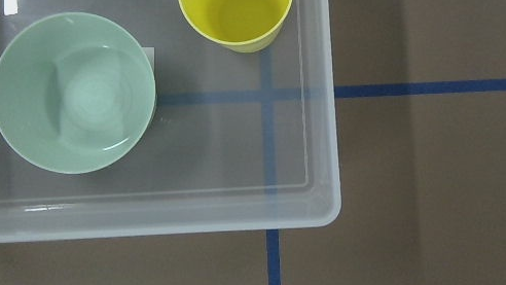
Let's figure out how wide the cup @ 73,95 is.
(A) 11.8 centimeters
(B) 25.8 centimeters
A
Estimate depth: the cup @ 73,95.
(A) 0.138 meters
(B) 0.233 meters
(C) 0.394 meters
C
